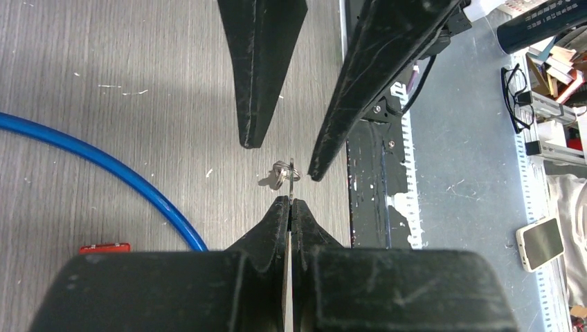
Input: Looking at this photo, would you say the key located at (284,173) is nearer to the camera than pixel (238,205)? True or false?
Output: True.
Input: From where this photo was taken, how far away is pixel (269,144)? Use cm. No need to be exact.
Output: 33 cm.
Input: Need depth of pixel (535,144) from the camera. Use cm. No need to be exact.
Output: 64 cm.
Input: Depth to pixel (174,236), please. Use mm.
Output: 269 mm.
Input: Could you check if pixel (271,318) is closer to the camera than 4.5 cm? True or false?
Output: False.
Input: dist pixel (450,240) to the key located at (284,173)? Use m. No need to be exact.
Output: 0.41 m.
